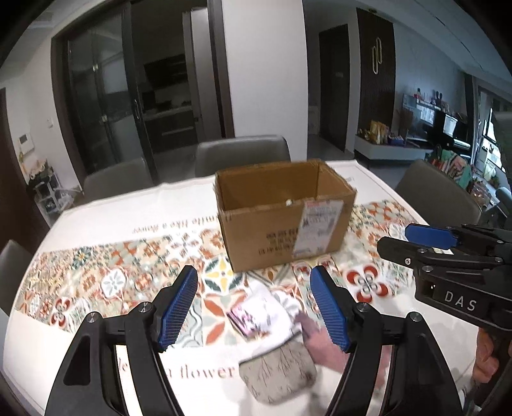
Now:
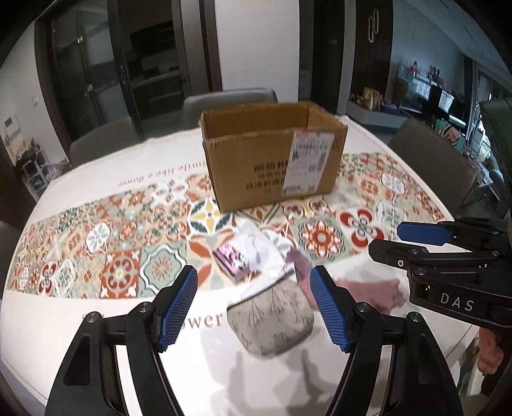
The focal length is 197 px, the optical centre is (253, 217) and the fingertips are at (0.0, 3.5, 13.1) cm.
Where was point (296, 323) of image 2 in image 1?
[300, 378]
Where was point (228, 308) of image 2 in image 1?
[240, 364]
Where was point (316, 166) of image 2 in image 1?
[325, 230]
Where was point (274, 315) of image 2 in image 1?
[281, 371]
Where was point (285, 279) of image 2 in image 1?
[293, 340]
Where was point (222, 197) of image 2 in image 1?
[236, 261]
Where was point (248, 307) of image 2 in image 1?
[258, 363]
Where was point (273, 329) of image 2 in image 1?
[280, 382]
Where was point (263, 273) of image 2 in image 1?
[273, 333]
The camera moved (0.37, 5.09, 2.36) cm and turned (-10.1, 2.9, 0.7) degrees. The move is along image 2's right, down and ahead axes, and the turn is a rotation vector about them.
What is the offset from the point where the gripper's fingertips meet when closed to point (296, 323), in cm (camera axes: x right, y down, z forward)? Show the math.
Match in image 1: (300, 378)
Lens distortion: too large to triangulate
Depth by eye ≈ 20.3 cm
Right of the camera ≈ 5.0 cm
Down from the camera ≈ 12.3 cm
Offset = (right, down, depth) - fingertips = (5.0, 12.3, 20.3) - (0.0, 3.5, 13.1) = (5.0, 8.8, 7.2) cm
Is that point where the fingertips would close? no
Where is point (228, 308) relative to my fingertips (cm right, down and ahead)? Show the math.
Match in image 1: (240, 364)
Lens distortion: too large to triangulate
Depth by eye ≈ 23.7 cm
Right of the camera ≈ -3.2 cm
Down from the camera ≈ 11.9 cm
Offset = (right, down, depth) - fingertips = (-3.2, 11.9, 23.7) - (0.0, 3.5, 13.1) = (-3.2, 8.4, 10.6) cm
Is that point where the fingertips would close? no
